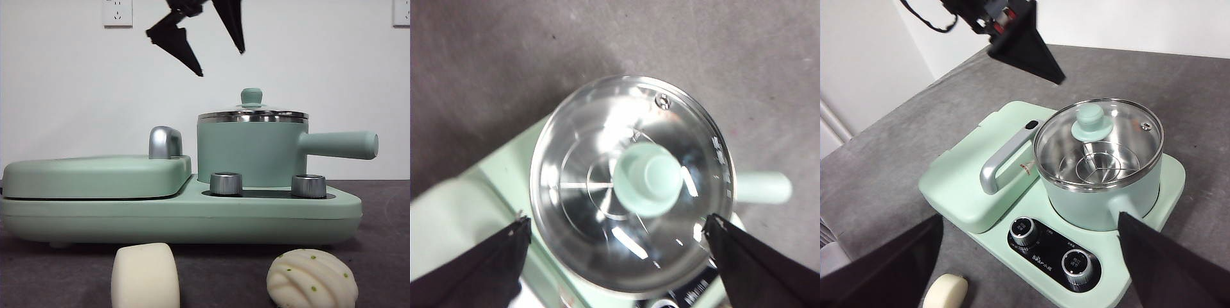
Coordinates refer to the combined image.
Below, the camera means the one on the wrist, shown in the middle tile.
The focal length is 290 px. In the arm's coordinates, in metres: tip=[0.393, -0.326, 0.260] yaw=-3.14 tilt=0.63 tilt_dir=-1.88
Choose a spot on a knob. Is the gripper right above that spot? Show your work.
Knob: pixel (648, 178)
Going straight down, the gripper lands at: (590, 224)
Offset right in the image: about 0.025 m
Offset up in the image: about 0.026 m
Image right, in the arm's axes = (cos(yaw), sin(yaw)) = (cos(-3.14), sin(-3.14)) = (-1.000, -0.002)
Image up, in the arm's axes = (-sin(yaw), cos(yaw)) = (0.002, -1.000)
Move = offset right * image right + offset up * image up = 0.025 * (-1.000, -0.002) + 0.026 * (0.002, -1.000) = (-0.025, -0.026) m
New position = tip + move = (0.393, -0.326) + (-0.025, -0.026) = (0.368, -0.352) m
Distance to move = sqrt((-0.025)^2 + (-0.026)^2) = 0.036 m
Lined up (within 0.02 m)? 0.036 >= 0.02, so no
